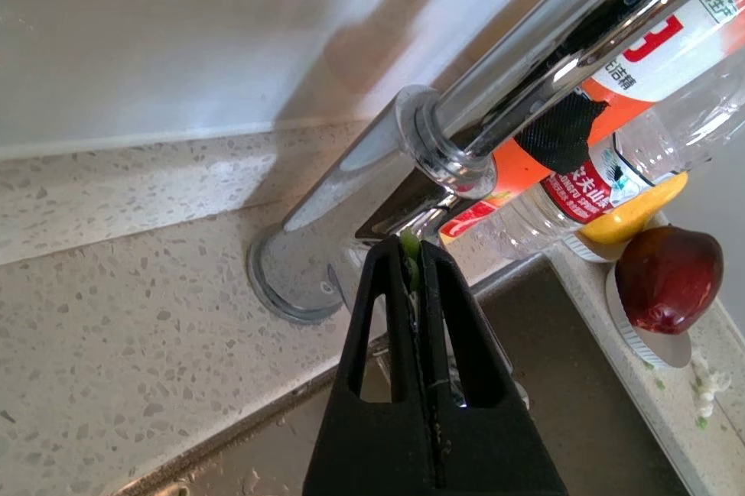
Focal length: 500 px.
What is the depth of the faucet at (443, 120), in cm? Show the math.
Real size ≈ 4.1 cm
Endpoints: (410, 86), (495, 172)
Apparent size = sqrt((495 - 410)^2 + (172 - 86)^2) = 121 px
Depth = focal length * real size / apparent size = 500 * 4.1 / 121 = 16.9 cm
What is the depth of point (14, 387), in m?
0.17
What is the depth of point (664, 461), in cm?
40.2
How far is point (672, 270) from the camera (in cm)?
38.5
